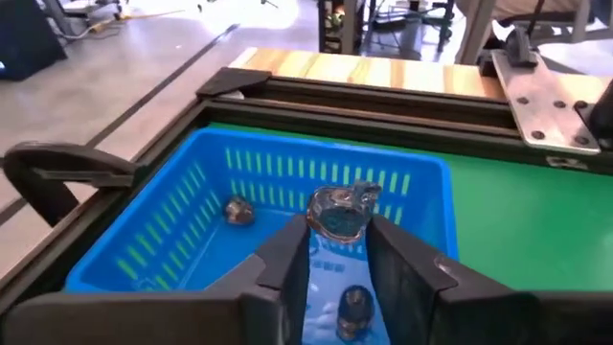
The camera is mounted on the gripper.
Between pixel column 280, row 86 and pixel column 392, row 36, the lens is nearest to pixel column 280, row 86.
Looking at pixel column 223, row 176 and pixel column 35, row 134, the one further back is pixel column 35, row 134.
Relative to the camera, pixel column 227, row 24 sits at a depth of 2.96m.
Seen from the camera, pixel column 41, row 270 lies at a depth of 0.18m.
